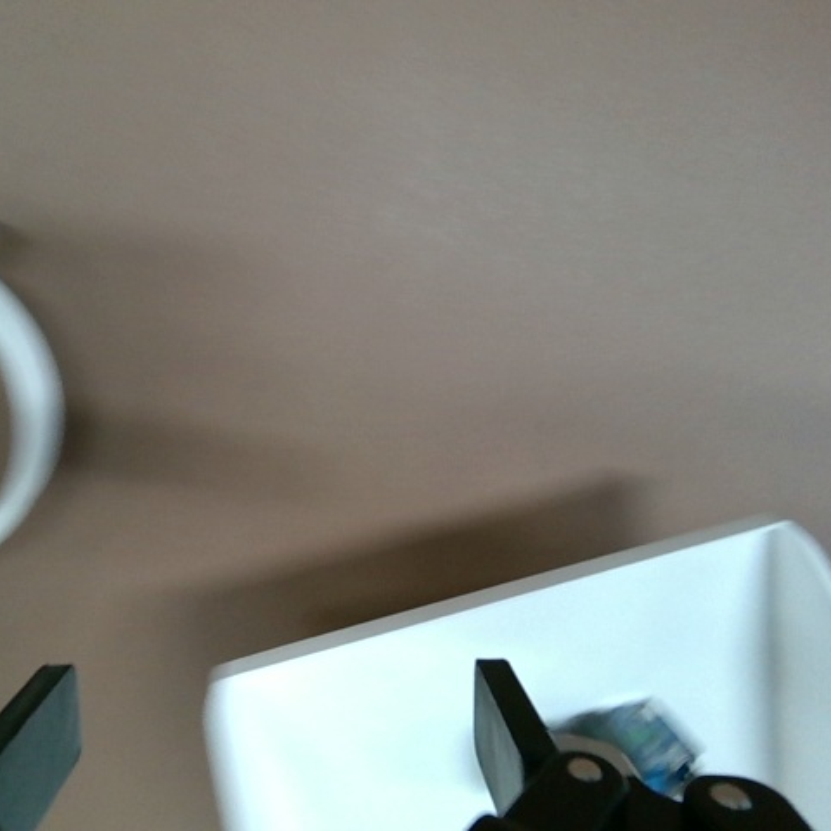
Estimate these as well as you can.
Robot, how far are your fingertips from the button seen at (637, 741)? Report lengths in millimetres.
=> The button seen at (637, 741) is 224 mm away.
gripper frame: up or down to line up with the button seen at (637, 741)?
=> Move down.
